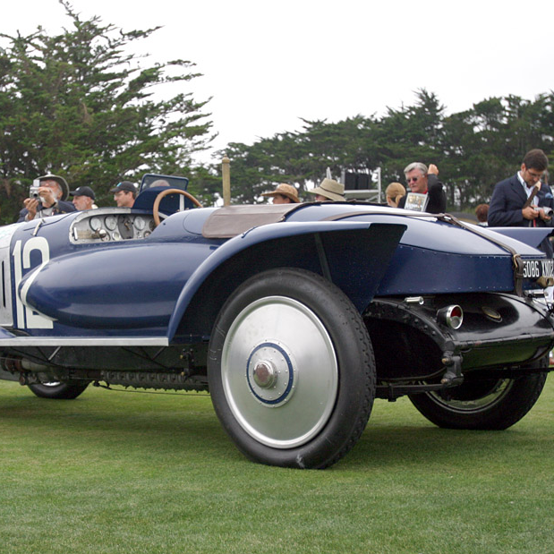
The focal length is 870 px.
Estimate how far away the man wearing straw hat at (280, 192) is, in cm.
538.7
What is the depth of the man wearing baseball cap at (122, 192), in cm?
699.4
